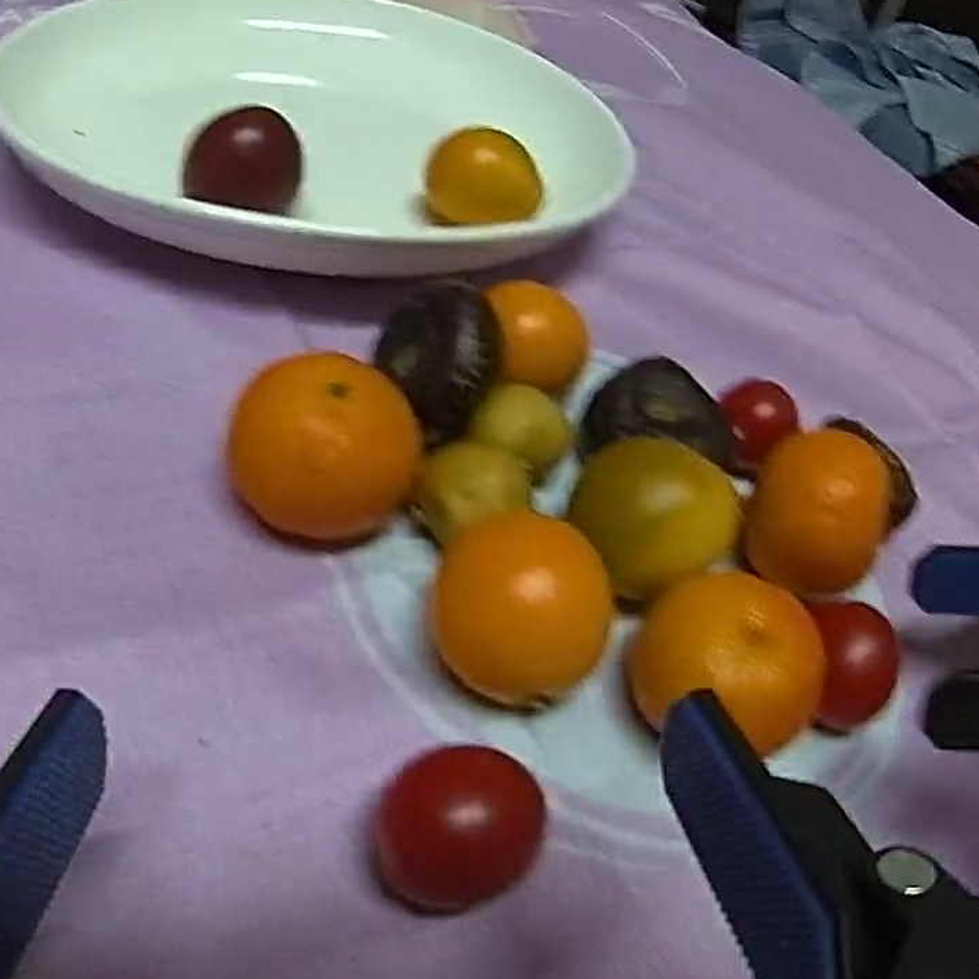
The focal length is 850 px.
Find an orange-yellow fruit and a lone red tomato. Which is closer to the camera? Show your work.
Orange-yellow fruit: pixel (483, 176), depth ≈ 26.1 cm
Lone red tomato: pixel (463, 829), depth ≈ 12.7 cm
Compare the depths: 12.7 < 26.1
Closer: lone red tomato
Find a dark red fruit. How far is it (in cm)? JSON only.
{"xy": [243, 155], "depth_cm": 23.4}
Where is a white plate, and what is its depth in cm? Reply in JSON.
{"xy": [105, 51], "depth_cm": 32.6}
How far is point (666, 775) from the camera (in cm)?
11.2
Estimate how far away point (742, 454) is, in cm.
23.0
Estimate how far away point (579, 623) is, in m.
0.158
